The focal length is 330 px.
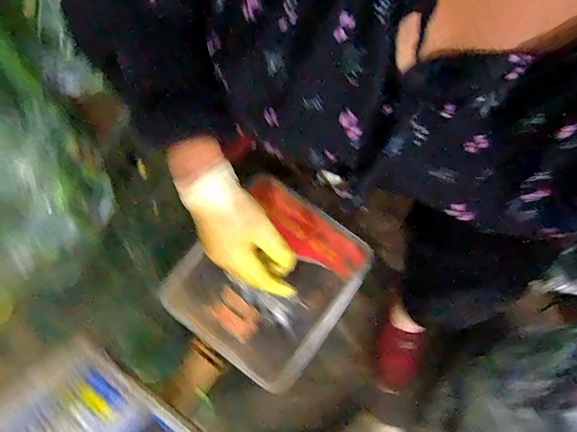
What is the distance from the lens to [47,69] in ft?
1.71

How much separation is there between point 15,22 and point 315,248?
1.964 ft

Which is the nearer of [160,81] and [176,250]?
[160,81]

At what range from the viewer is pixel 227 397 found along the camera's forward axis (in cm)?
72.2

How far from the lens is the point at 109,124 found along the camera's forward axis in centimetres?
63.2

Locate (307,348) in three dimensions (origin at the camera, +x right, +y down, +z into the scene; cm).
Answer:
(3.6, 25.3, 63.7)

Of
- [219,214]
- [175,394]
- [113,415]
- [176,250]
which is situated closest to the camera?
[219,214]

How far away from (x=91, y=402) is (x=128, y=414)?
46mm

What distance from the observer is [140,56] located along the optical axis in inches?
23.01

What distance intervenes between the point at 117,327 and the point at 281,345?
1.275 feet

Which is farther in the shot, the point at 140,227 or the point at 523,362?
the point at 140,227

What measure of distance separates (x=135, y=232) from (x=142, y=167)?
153 mm

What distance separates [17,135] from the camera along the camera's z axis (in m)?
0.52

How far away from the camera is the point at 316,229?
66.7 cm

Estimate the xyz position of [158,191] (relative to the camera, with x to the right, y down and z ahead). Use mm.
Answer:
(-298, -56, 764)

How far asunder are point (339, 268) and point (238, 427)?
0.39 meters

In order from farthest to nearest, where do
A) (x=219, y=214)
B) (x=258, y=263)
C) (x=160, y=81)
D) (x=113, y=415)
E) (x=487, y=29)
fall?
(x=160, y=81), (x=113, y=415), (x=258, y=263), (x=219, y=214), (x=487, y=29)

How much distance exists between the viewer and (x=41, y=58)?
1.694ft

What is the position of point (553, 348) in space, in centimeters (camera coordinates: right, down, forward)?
(43.8, 22.0, 55.3)

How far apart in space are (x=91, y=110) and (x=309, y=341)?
0.58 m

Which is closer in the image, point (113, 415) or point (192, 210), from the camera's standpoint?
point (192, 210)

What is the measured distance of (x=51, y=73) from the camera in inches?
20.52

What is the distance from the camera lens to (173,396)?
70.7 cm
